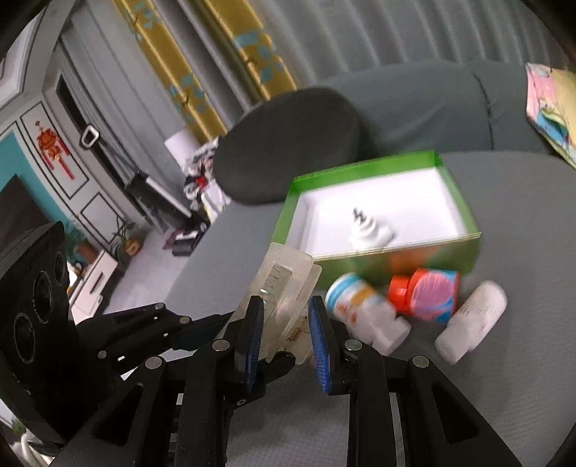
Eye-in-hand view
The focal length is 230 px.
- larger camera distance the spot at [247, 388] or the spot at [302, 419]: the spot at [302, 419]
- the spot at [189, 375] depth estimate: 6 centimetres
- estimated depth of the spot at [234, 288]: 37 centimetres
